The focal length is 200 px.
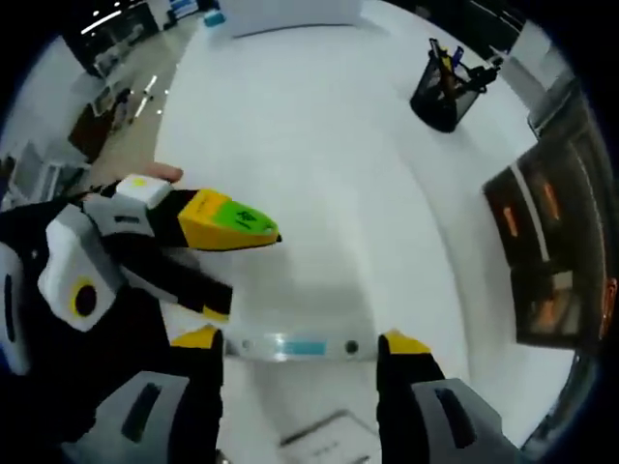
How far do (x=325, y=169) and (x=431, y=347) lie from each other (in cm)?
21.3

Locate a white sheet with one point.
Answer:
(319, 441)

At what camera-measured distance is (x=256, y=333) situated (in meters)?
0.17

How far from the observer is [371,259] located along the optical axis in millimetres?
178

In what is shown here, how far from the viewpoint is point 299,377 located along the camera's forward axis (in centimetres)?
15.5

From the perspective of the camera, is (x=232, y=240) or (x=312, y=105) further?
(x=312, y=105)

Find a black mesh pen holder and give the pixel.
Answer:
(444, 92)

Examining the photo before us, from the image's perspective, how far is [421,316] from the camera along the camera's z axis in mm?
163

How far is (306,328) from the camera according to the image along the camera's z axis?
0.17 meters

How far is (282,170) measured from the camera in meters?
0.20

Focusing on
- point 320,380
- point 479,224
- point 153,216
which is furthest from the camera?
point 479,224

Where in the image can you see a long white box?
[300, 347]

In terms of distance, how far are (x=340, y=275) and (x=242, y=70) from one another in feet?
1.21

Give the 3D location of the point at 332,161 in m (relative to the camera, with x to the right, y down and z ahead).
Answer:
(0.029, -0.080, 0.202)

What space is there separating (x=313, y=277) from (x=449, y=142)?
10.20 inches

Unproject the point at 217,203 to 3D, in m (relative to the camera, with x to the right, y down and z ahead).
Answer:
(-0.037, -0.015, 0.081)

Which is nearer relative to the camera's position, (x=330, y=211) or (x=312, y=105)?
(x=330, y=211)

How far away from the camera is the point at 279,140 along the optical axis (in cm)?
21.1

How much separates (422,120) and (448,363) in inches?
12.18

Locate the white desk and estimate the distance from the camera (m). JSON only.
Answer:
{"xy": [290, 116], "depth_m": 0.220}

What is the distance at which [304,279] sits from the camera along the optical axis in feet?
0.58
